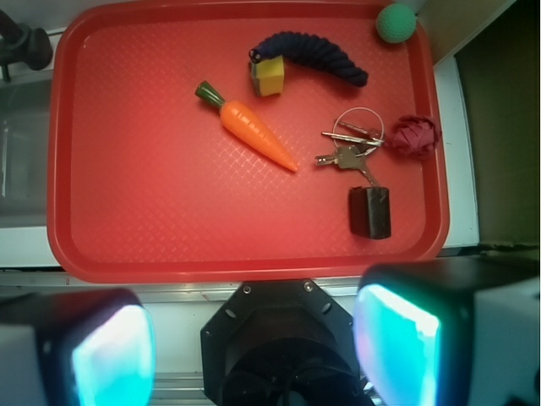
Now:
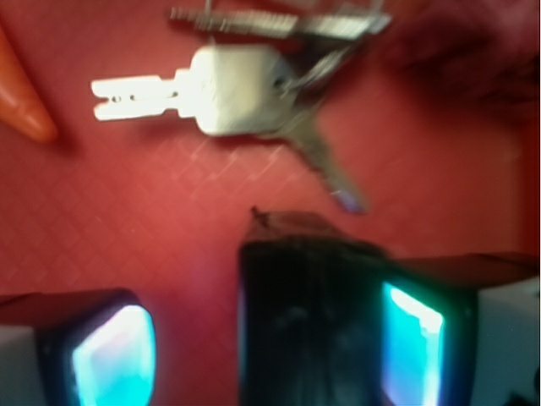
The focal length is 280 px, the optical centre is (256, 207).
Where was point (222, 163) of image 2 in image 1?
[340, 176]
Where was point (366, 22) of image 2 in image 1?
[379, 141]
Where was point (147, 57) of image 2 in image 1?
[317, 146]
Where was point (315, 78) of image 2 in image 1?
[366, 153]
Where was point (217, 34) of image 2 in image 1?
[337, 139]
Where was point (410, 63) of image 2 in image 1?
[390, 147]
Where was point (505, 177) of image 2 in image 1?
[421, 177]
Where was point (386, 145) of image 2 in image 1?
[384, 169]
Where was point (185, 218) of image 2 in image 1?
[331, 191]
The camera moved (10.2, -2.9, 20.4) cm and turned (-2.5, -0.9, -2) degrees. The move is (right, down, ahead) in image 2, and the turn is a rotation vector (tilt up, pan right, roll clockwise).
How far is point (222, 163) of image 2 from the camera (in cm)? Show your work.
Match in image 1: (340, 176)
Lens distortion: small
Corrected for the turn = (340, 176) rotated by (2.5, 0.9, 2) degrees = (347, 166)
Parallax in x = 347 - 222 = 125 px
Pixels from centre = 347 - 256 = 91 px
Depth = (focal length * move right - pixels from centre * move ahead) / parallax = (280 * 10.2 - 91 * 20.4) / 125 = (2856 - 1856.4) / 125 = 999.6 / 125 = 8.0 cm
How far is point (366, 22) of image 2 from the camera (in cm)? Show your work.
Match in image 1: (379, 141)
Lens distortion: too large to triangulate
Estimated depth ~ 6.3 cm
